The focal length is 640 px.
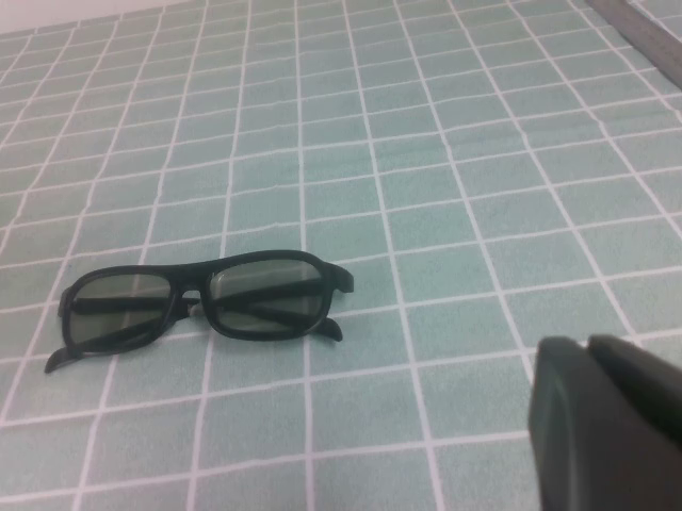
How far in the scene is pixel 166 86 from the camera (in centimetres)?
59.1

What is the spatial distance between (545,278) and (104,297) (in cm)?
24.5

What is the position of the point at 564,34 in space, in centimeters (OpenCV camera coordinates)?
(18.7, -19.5, 54.2)

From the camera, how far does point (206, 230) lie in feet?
1.35

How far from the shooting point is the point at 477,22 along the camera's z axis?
23.16 inches

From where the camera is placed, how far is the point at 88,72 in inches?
25.45

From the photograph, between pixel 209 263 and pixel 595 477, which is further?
pixel 209 263

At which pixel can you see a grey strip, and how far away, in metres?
(639, 31), 0.522 metres

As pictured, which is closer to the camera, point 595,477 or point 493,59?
point 595,477

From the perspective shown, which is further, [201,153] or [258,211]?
[201,153]

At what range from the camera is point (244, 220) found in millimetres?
414

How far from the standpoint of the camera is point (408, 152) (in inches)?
17.47

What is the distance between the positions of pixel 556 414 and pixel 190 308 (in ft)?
0.91

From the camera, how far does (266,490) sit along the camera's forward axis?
267 millimetres

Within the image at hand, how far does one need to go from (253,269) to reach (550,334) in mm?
167

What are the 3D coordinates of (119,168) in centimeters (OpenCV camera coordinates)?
(-16.5, -7.6, 49.1)

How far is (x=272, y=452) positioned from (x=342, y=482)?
35 mm

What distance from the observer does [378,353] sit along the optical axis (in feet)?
1.02
